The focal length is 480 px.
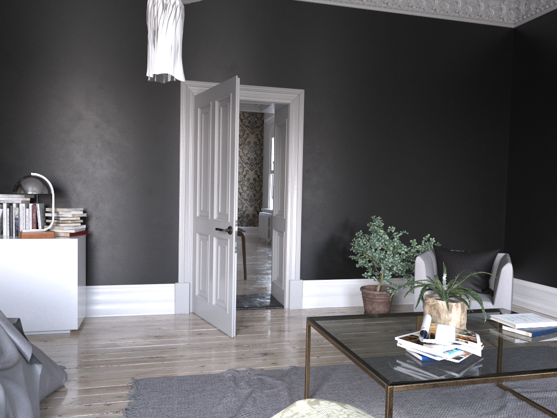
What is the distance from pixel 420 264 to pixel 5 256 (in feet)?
12.1

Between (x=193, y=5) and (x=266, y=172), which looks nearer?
(x=193, y=5)

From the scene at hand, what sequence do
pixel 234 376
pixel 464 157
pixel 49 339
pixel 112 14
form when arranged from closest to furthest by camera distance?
pixel 234 376 < pixel 49 339 < pixel 112 14 < pixel 464 157

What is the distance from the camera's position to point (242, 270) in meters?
8.31

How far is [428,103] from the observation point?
19.5 ft

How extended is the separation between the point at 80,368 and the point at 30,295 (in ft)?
3.66

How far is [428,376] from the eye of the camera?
2.05 metres

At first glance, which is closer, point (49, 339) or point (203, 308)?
point (49, 339)

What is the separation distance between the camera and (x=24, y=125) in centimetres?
483

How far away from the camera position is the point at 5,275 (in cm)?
427

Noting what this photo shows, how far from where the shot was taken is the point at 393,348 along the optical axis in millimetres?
2433

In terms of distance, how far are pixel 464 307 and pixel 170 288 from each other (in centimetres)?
342

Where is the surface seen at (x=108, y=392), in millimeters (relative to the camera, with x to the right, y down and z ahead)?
(-1122, 1144, 3183)

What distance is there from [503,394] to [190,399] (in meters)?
2.09

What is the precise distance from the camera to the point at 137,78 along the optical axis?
16.7 feet

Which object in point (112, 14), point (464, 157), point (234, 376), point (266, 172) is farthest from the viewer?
point (266, 172)

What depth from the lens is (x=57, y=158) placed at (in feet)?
16.2

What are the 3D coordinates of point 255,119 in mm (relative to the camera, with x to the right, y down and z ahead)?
(-682, -2995, 14571)

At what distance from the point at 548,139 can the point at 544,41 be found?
1.17m

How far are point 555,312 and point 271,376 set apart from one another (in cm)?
376

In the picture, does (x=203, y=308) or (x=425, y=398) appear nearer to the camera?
(x=425, y=398)

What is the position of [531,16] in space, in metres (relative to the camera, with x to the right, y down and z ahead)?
(3.09, -2.47, 5.88)

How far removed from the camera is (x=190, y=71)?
5211mm
